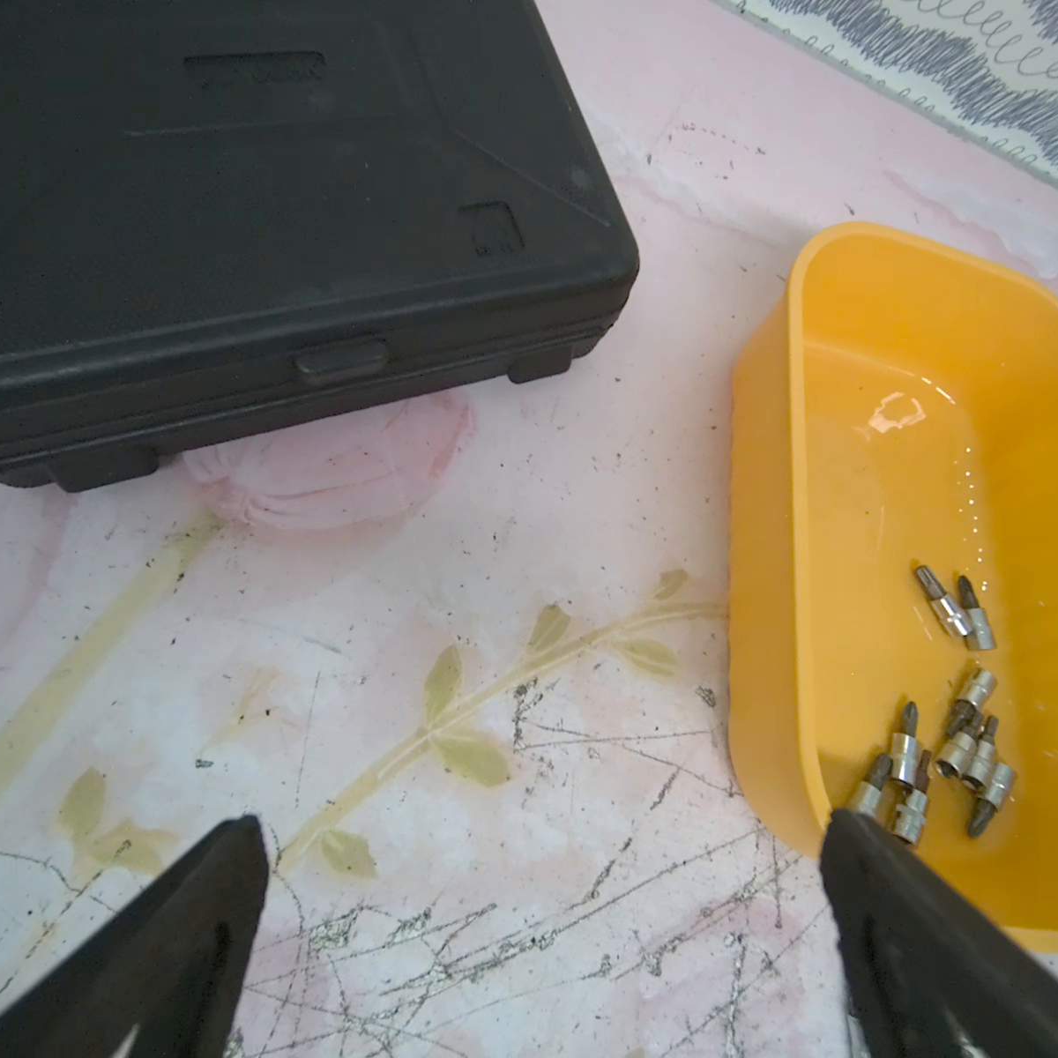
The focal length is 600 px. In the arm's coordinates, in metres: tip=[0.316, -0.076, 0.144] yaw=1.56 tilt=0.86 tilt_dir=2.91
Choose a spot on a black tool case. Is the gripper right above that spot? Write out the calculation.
Black tool case: at (198, 222)
Spot straight below the gripper: (456, 798)
Error right in the picture ≈ -0.092 m
Error up in the picture ≈ 0.152 m
Picture right, in the arm's axes = (cos(yaw), sin(yaw)) = (cos(1.56), sin(1.56)) = (0.011, 1.000)
Picture up, in the arm's axes = (-sin(yaw), cos(yaw)) = (-1.000, 0.011)
Move = error right · picture right + error up · picture up = -0.092 · (0.011, 1.000) + 0.152 · (-1.000, 0.011) = (-0.153, -0.090) m
Goal = tip + move = (0.316, -0.076) + (-0.153, -0.090) = (0.163, -0.166) m
Distance to move = √((-0.153)² + (-0.090)²) = 0.178 m
Lined up (within 0.02 m)? 0.178 ≥ 0.02, so no
